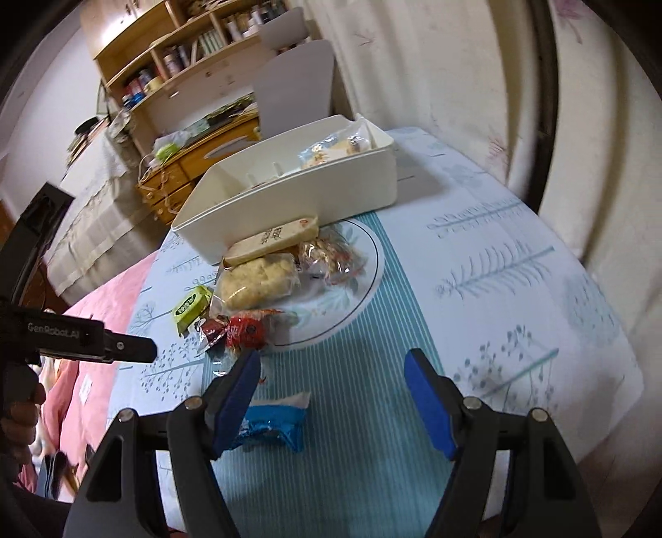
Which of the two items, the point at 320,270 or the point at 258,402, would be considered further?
the point at 320,270

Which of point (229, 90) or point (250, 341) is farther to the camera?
point (229, 90)

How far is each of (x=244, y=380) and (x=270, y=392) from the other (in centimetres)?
12.0

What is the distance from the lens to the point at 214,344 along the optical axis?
0.25 m

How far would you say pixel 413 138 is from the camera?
1.482 ft

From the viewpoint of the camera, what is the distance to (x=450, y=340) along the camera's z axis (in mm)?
186

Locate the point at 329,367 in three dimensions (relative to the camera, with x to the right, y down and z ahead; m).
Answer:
(-0.002, 0.068, 0.203)

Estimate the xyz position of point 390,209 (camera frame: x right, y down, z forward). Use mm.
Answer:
(75, -97, 311)

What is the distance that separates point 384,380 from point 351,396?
0.095ft

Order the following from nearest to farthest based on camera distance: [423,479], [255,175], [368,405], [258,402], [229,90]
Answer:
[423,479]
[368,405]
[258,402]
[255,175]
[229,90]

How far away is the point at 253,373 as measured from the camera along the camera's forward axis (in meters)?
0.11

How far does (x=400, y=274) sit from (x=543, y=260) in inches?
6.33

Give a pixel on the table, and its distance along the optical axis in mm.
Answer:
[517,290], 189 mm

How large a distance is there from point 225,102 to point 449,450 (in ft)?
6.13

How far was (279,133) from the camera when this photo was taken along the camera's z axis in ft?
2.95

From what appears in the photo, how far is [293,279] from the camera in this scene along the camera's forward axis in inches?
9.79

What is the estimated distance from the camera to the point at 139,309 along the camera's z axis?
0.35 m

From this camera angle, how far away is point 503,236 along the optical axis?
0.23 metres
